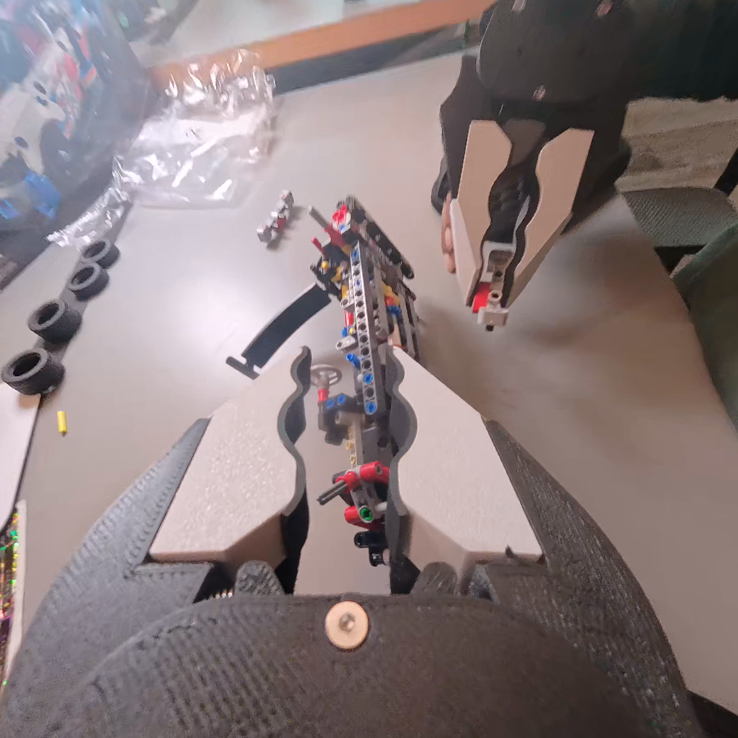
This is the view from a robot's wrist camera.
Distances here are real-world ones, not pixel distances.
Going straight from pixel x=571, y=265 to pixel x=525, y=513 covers 309 mm.
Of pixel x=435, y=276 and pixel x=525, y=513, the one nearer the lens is pixel x=525, y=513.
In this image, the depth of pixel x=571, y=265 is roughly 319 mm.
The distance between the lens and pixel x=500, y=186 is 266 mm.
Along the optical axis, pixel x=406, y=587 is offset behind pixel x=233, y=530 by 143 mm.
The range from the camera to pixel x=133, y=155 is 496 mm.
